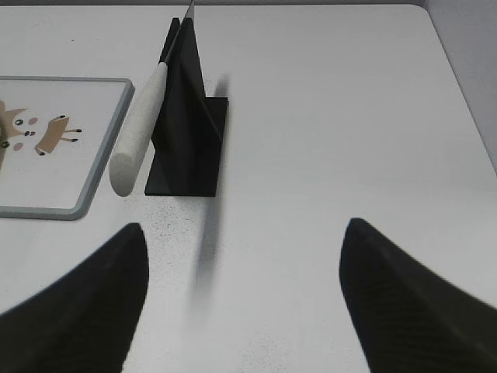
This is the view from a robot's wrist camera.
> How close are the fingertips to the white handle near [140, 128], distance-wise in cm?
The distance separating the white handle near [140, 128] from the fingertips is 18.2 cm.
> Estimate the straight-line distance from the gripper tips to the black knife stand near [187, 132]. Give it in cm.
From the end effector fingertips to the black knife stand near [187, 132] it is 29.3 cm.
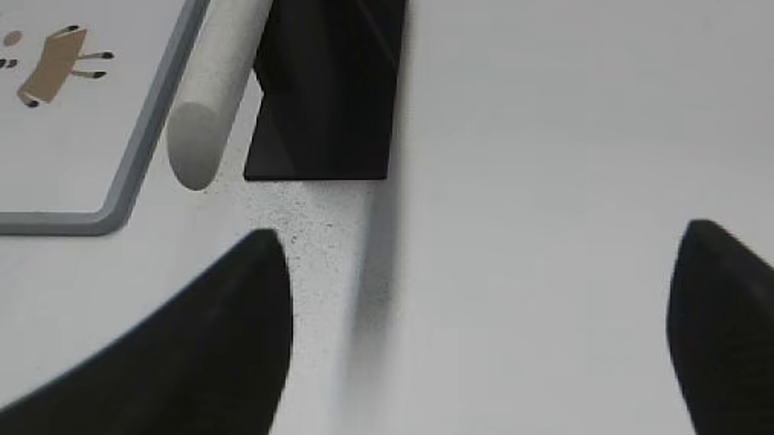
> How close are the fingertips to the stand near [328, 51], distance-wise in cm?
The distance separating the stand from the fingertips is 29.9 cm.
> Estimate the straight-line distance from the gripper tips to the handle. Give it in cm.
From the end effector fingertips to the handle it is 18.0 cm.
